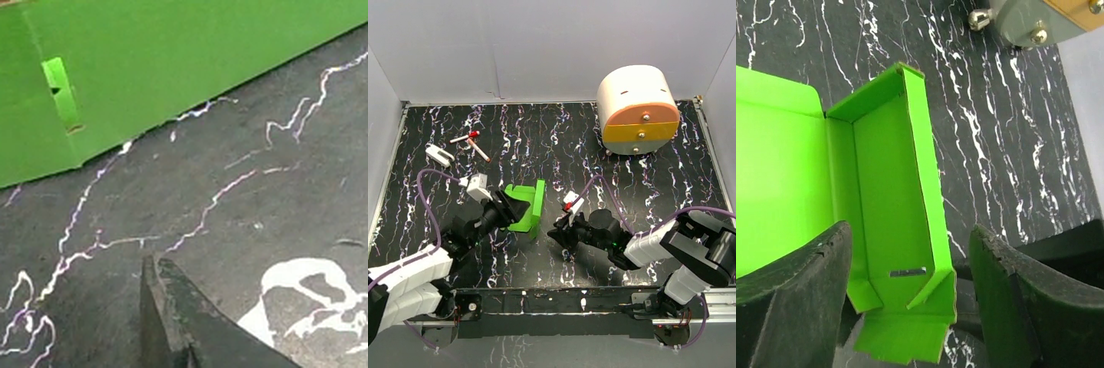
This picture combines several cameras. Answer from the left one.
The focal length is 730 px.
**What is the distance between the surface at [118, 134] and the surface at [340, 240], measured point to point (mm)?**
61

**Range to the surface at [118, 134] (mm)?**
183

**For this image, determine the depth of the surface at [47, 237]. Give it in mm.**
189

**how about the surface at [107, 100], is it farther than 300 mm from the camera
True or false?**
False

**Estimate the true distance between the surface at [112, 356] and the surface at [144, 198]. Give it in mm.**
42

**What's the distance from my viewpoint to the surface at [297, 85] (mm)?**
202

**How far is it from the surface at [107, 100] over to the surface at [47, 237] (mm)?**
45

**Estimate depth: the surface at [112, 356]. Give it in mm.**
178

